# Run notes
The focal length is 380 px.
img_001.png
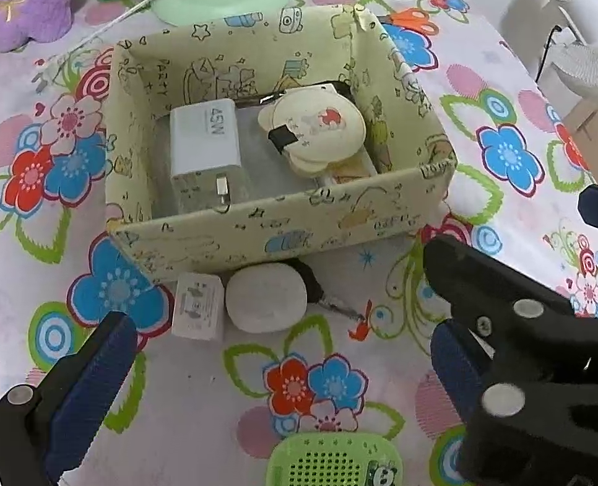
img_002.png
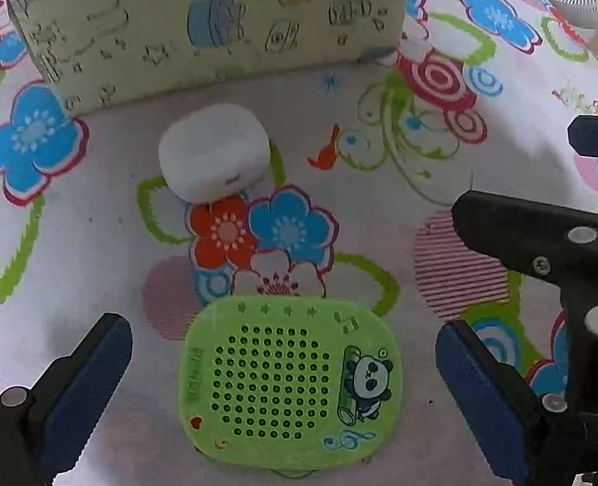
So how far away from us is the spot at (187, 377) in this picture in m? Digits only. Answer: 0.143
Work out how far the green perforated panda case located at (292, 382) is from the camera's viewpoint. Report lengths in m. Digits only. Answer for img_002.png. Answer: 0.145
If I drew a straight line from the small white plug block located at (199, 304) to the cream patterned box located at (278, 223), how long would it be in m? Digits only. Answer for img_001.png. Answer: 0.070
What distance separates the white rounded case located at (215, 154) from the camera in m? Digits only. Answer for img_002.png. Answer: 0.165
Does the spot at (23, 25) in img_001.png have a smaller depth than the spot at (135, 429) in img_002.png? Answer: Nope.
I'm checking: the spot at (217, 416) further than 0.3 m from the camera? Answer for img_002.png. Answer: Nope.
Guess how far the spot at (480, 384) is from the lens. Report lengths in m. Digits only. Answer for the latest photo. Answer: 0.083
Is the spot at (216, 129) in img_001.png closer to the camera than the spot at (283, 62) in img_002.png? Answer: Nope.
